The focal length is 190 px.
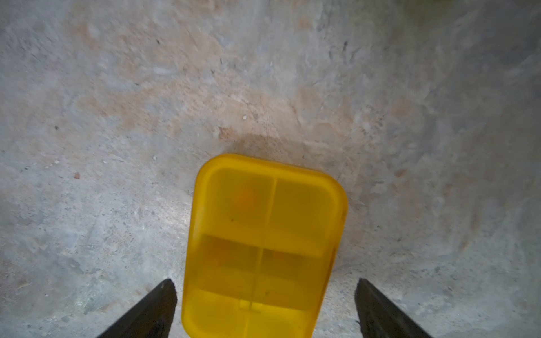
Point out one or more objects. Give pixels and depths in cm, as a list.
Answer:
- orange-yellow pillbox (264, 242): 9.1 cm

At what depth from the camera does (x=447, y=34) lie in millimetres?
89

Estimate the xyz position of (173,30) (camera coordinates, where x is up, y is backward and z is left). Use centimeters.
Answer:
(6.8, -9.3, 4.4)

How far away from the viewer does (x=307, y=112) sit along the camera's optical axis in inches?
3.87

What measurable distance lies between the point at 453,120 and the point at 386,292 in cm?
9.7

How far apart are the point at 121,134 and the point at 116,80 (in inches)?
1.01

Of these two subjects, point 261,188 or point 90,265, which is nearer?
point 261,188

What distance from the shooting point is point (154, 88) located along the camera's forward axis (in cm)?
9.8

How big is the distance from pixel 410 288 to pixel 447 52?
0.398 ft

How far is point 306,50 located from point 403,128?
6.2cm

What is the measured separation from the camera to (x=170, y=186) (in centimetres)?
10.8

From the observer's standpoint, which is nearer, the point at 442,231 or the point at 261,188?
the point at 261,188

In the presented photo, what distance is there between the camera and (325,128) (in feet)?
0.327

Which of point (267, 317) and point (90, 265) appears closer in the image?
point (267, 317)

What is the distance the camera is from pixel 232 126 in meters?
0.101

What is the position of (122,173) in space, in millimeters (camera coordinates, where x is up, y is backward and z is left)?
(3, -108, 79)

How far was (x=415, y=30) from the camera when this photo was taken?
3.52 inches

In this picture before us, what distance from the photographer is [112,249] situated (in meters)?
0.117
